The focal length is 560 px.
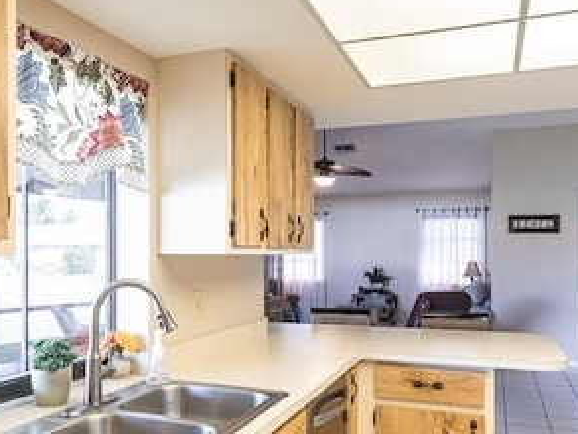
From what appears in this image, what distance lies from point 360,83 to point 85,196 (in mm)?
1348

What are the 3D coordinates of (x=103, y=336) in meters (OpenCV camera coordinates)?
(-0.71, 0.46, 2.06)

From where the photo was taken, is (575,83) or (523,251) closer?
(575,83)

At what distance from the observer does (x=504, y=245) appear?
6563 millimetres

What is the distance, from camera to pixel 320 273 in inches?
419

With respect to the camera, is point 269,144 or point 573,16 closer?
point 573,16

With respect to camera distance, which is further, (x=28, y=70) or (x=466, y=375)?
(x=466, y=375)

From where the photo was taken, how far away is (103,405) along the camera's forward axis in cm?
164

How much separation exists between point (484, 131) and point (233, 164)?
4752 millimetres

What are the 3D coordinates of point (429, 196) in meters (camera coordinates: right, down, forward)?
(2.47, -0.34, 10.26)

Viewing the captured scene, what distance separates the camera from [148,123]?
2.28 m

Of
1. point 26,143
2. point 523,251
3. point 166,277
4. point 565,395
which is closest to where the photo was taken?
point 26,143

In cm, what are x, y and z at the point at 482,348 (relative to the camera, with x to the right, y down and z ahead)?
(89, 62, 261)

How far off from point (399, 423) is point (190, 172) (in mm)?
1429

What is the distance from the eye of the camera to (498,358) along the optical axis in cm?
239

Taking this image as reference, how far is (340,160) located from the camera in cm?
755

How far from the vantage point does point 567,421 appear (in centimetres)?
433

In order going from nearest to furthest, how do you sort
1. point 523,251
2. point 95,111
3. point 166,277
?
point 95,111, point 166,277, point 523,251

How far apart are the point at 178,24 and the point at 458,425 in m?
1.96

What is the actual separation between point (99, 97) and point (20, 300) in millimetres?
766

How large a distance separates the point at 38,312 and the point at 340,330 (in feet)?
6.18

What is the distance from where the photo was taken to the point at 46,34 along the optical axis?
1768mm

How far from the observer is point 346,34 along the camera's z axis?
2.10 meters
